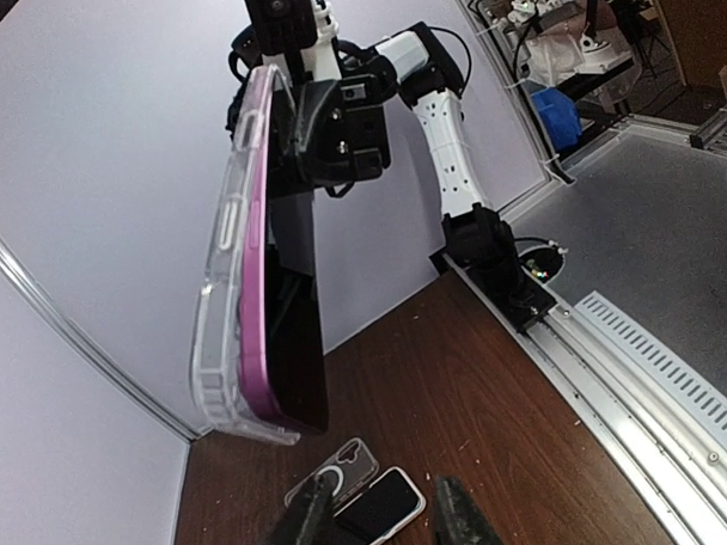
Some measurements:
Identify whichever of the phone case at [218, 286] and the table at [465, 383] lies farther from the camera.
That would be the table.
